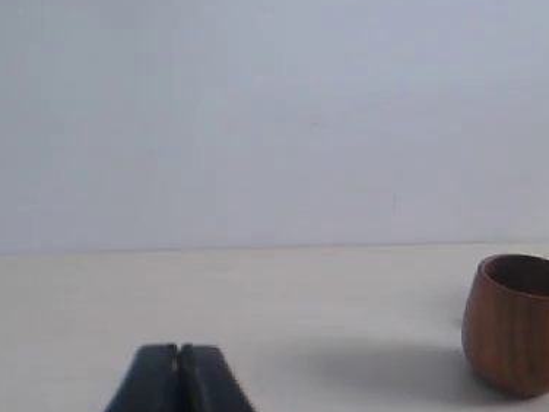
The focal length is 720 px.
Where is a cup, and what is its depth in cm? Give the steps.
Location: (523, 316)
Edges: (522, 254), (522, 398)
Span in pixels = 398 - 254 = 144 px
True span ≈ 9.7 cm
Depth = focal length × true span / span in pixels = 720 × 9.7 / 144 = 48.5 cm
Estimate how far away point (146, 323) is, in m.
0.576
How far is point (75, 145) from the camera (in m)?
0.661
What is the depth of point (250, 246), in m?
0.706
